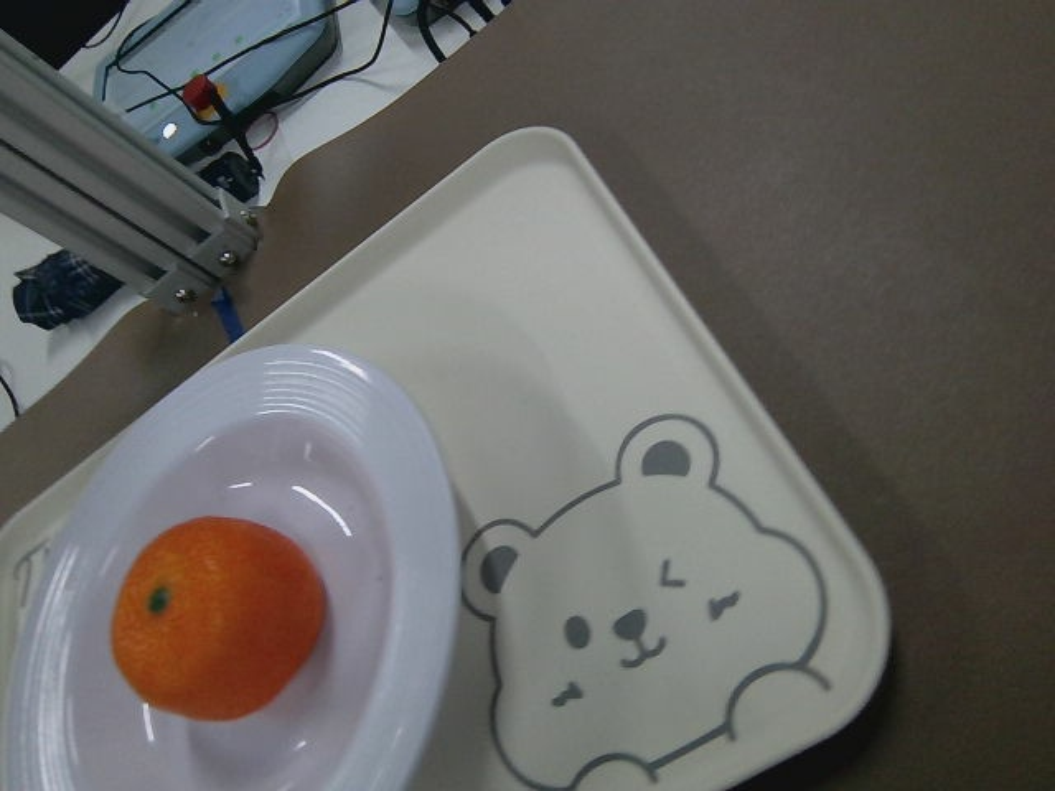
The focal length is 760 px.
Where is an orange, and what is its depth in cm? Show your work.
Pixel: (221, 600)
Edges: (121, 588), (312, 648)
Size in pixels = sqrt((312 - 121)^2 + (648 - 588)^2) = 200 px
Actual size: about 6.5 cm
Depth = focal length * actual size / size in pixels = 760 * 6.5 / 200 = 24.7 cm
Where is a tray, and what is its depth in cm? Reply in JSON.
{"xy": [676, 617], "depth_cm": 23.8}
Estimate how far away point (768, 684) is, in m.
0.220
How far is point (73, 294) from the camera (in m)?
0.440
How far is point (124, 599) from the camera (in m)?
0.249
